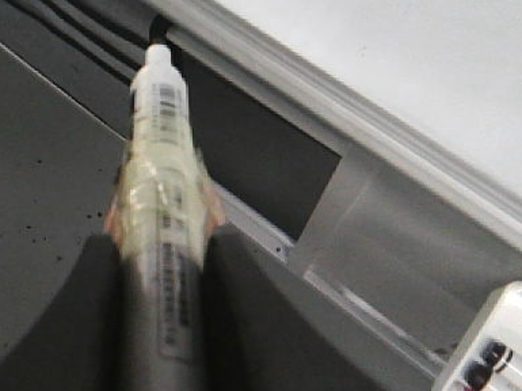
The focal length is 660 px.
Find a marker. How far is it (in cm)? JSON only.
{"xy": [163, 132], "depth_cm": 14.1}
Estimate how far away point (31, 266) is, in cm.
110.1
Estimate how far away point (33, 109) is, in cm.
121.7
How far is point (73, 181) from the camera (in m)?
1.157
